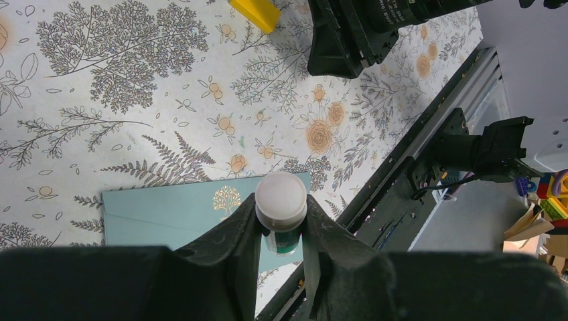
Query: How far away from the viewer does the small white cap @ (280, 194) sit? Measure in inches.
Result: 4.3 in.
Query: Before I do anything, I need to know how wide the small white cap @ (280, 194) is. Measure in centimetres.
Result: 1.9 cm.
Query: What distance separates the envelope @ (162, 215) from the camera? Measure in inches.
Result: 10.4 in.
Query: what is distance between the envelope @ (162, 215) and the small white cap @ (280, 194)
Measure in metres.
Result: 0.194 m.
